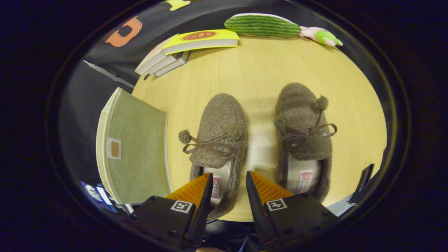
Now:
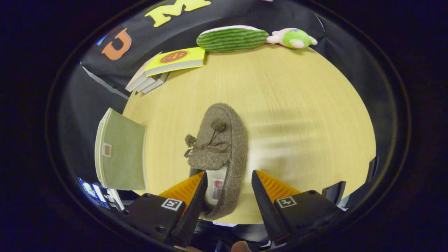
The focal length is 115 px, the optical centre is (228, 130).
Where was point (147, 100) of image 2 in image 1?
[163, 83]
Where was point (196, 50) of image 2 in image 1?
[226, 31]
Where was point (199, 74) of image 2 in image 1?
[235, 53]
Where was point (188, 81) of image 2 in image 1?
[223, 60]
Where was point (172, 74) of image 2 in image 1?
[195, 53]
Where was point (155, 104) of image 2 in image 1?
[177, 86]
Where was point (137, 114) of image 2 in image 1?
[150, 100]
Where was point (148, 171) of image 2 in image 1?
[174, 171]
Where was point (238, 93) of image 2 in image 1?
[292, 78]
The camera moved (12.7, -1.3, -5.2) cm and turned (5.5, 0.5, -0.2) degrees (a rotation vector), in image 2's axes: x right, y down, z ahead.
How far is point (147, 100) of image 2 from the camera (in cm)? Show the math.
In image 1: (163, 83)
Lens distortion: too large to triangulate
Estimated depth ~ 43.7 cm
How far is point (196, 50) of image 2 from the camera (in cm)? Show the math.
In image 1: (226, 31)
Lens distortion: too large to triangulate
Estimated depth ~ 37.8 cm
